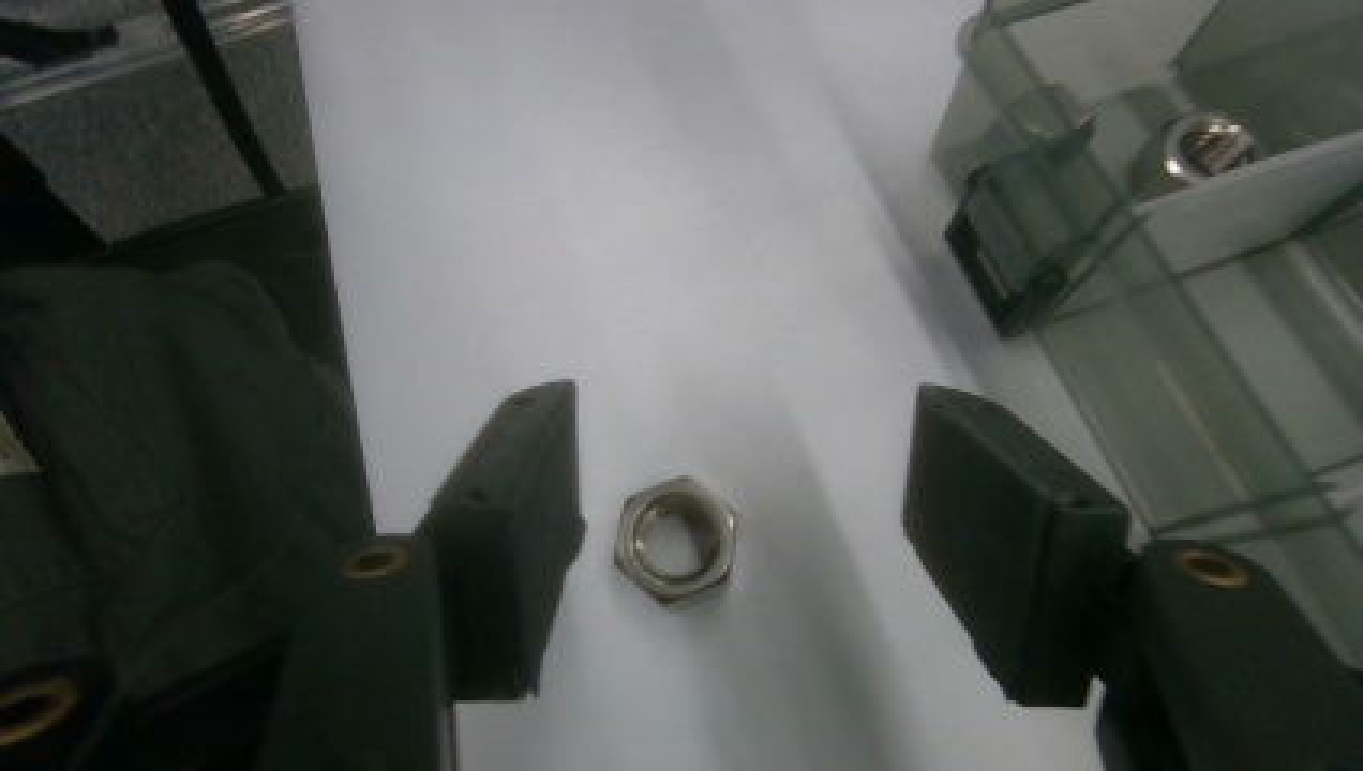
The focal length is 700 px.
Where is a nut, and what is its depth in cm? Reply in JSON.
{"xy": [679, 499], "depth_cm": 12.9}
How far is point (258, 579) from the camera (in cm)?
20.2
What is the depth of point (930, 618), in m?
0.128
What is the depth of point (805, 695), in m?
0.124
